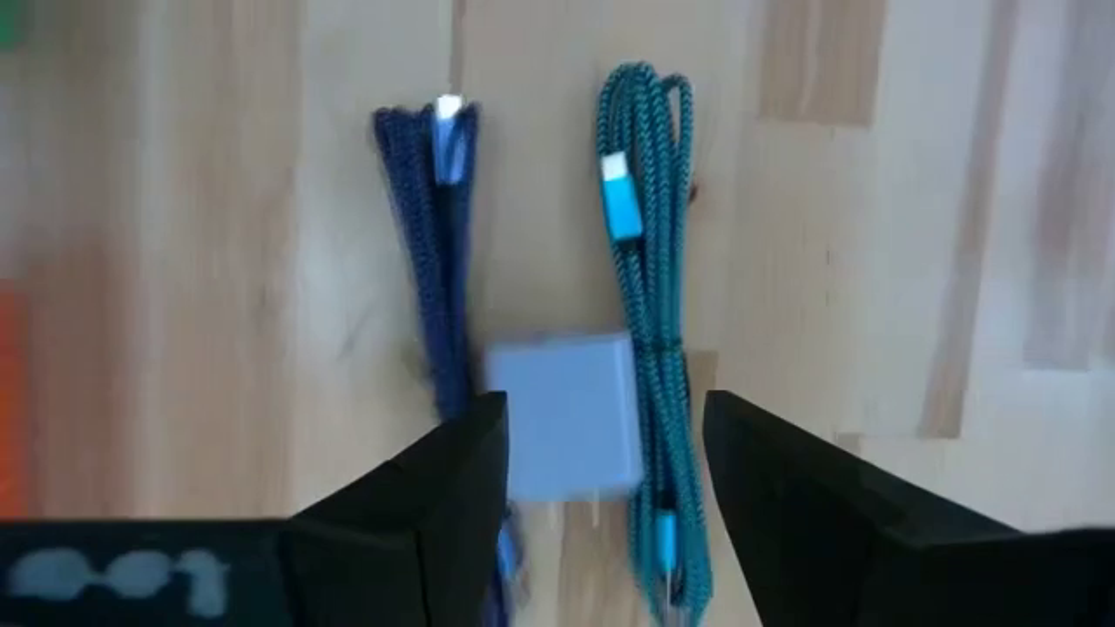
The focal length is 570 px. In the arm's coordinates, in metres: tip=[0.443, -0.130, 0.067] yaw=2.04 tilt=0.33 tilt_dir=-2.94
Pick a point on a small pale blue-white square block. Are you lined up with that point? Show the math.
Small pale blue-white square block: pixel (561, 420)
Where the gripper would land: (583, 383)
Error right in the picture ≈ -0.005 m
Error up in the picture ≈ -0.011 m
Picture right, in the arm's axes = (cos(yaw), sin(yaw)) = (cos(2.04), sin(2.04)) = (-0.452, 0.892)
Picture up, in the arm's axes = (-sin(yaw), cos(yaw)) = (-0.892, -0.452)
Move = error right × picture right + error up × picture up = -0.005 × (-0.452, 0.892) + (-0.011) × (-0.892, -0.452) = (0.012, 0.001) m
Target = tip + move = (0.443, -0.130) + (0.012, 0.001) = (0.455, -0.129) m
Distance to move = √(0.012² + 0.001²) = 0.012 m
Lined up (within 0.02 m)? 0.012 < 0.02, so yes
